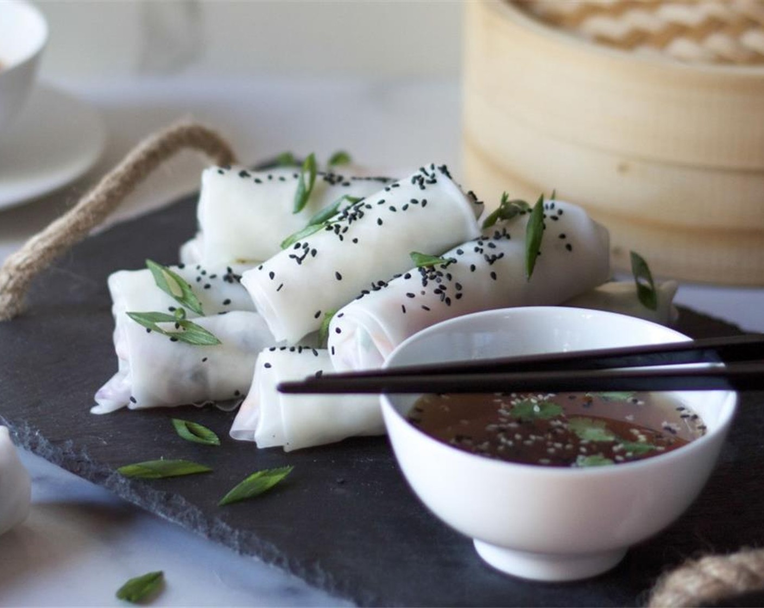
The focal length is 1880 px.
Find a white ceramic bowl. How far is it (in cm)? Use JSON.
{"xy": [549, 496], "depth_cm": 56.4}
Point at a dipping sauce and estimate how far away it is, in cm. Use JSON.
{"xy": [558, 426], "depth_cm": 60.3}
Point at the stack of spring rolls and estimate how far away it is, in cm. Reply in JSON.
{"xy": [339, 293], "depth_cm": 69.0}
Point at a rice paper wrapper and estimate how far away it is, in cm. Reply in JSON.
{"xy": [473, 285], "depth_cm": 68.3}
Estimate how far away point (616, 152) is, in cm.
80.8
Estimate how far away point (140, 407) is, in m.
0.690
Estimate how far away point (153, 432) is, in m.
0.676
